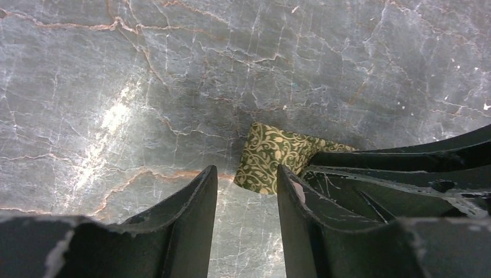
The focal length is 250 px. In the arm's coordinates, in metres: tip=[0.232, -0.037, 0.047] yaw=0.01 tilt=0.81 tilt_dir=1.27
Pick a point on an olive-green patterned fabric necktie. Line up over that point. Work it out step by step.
Olive-green patterned fabric necktie: at (275, 147)
Where the gripper would land: (237, 164)
Offset right in the picture ≈ 0.022 m
Offset up in the picture ≈ 0.012 m
Picture right, in the arm's axes = (cos(yaw), sin(yaw)) = (cos(0.01), sin(0.01)) = (1.000, 0.010)
Picture up, in the arm's axes = (-sin(yaw), cos(yaw)) = (-0.010, 1.000)
Move = offset right × picture right + offset up × picture up = 0.022 × (1.000, 0.010) + 0.012 × (-0.010, 1.000) = (0.022, 0.012) m
Goal = tip + move = (0.232, -0.037) + (0.022, 0.012) = (0.254, -0.025) m
Distance to move = √(0.022² + 0.012²) = 0.025 m
Lined up already (within 0.02 m)? 0.025 ≥ 0.02, so no
